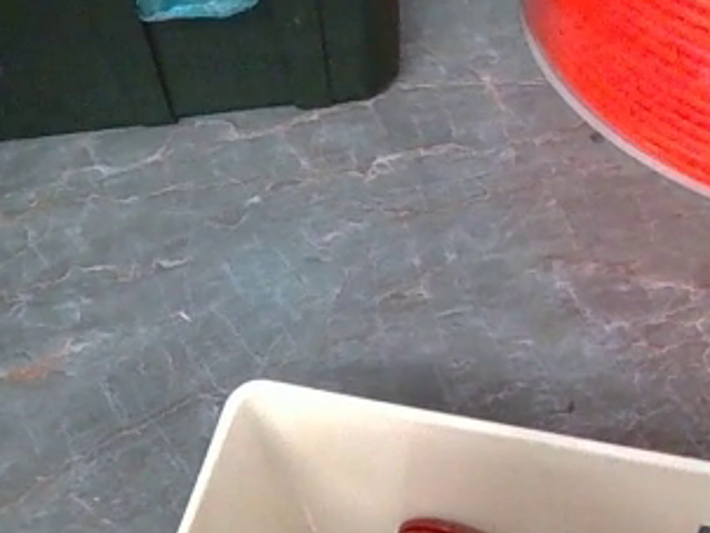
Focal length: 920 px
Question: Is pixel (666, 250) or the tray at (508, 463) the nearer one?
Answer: tray at (508, 463)

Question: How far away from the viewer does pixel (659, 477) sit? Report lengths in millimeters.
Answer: 204

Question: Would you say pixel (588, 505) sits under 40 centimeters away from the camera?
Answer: yes

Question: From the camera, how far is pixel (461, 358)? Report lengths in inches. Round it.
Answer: 12

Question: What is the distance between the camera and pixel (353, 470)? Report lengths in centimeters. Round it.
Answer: 23

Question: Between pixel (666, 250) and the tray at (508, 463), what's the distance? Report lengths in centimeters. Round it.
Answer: 14

